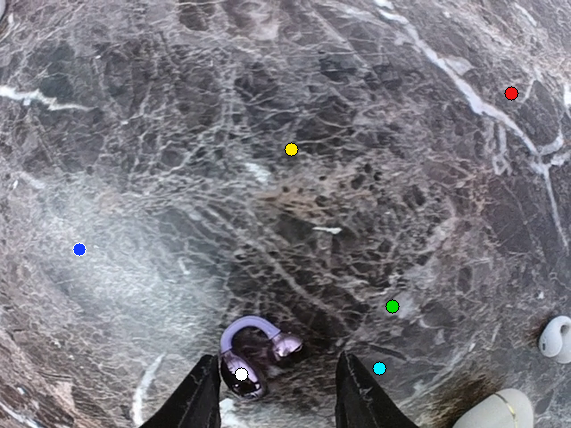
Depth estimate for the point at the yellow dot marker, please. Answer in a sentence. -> The camera is separated from the point at the yellow dot marker by 9.8 centimeters.
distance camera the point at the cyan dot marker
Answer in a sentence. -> Seen from the camera, the point at the cyan dot marker lies at a depth of 10.2 centimeters.
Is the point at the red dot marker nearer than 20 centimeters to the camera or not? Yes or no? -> yes
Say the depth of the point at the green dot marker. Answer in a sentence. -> Judging by eye, the point at the green dot marker is 10.1 centimeters from the camera.
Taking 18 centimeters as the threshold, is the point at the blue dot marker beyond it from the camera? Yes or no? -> no
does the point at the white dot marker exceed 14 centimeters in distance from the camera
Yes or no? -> no
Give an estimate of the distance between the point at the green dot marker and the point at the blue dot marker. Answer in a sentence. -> Taking depth into account, the point at the green dot marker and the point at the blue dot marker are 11.7 centimeters apart.
